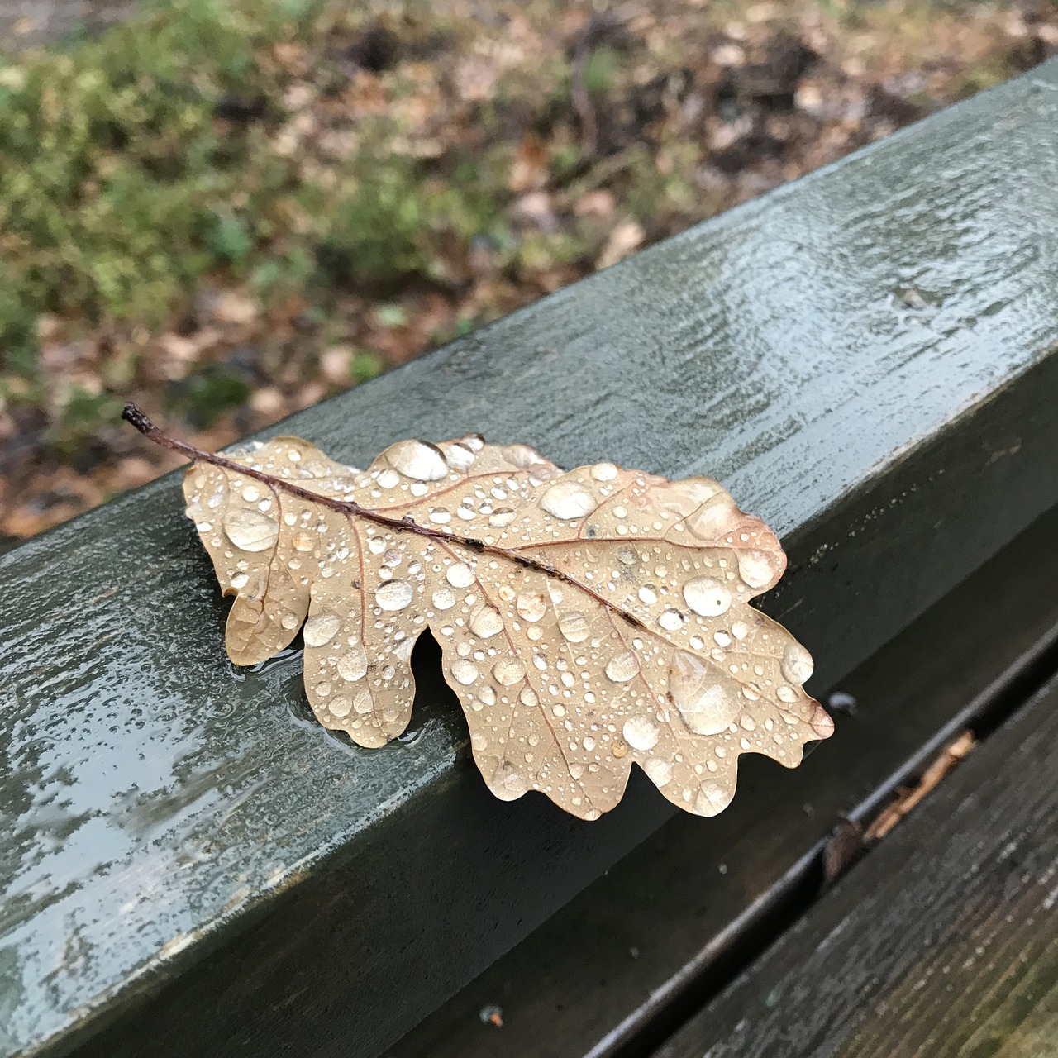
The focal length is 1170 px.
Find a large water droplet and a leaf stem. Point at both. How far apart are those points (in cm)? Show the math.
Large water droplet: at (702, 695), depth ≈ 15.0 cm
Leaf stem: at (359, 510), depth ≈ 16.6 cm
Difference in the image plane ≈ 5.2 cm
Depth difference = 16.6 - 15.0 = 1.6 cm
Distance = sqrt(difference in the image plane^2 + depth difference^2) = sqrt(5.2^2 + 1.6^2) = 5.4 cm
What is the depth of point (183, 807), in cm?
14.3
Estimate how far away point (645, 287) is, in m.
0.218
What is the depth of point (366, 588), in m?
0.161
